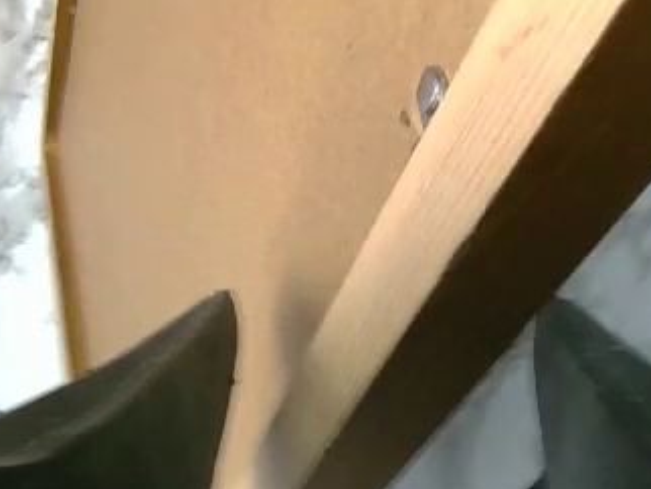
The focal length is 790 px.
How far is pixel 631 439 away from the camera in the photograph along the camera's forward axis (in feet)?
0.259

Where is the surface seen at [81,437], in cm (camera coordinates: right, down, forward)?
(-2.5, 2.0, 8.6)

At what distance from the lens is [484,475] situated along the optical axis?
1.256 feet

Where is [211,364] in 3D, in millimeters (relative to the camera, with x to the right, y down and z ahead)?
(-17, 18, 126)

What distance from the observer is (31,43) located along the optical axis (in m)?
0.520

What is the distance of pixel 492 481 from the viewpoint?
381 millimetres

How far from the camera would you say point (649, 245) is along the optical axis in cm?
32.7

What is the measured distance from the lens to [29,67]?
523 mm

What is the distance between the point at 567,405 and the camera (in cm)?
11.0

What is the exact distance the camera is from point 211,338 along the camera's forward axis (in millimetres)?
127

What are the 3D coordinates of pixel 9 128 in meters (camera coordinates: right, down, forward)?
(-0.204, -0.076, 0.539)

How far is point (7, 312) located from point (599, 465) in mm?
527

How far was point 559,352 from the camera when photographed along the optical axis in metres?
0.116
